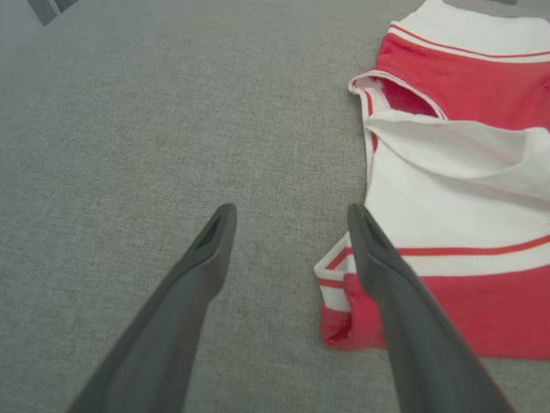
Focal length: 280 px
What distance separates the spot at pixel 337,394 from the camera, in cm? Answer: Approximately 13.1 centimeters.
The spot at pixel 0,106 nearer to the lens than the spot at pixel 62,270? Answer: No.
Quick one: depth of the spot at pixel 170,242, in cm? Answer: 15.4 centimeters.
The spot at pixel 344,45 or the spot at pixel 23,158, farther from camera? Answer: Looks like the spot at pixel 344,45.
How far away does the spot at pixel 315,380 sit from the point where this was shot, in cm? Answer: The camera is 13.3 centimeters from the spot at pixel 315,380.
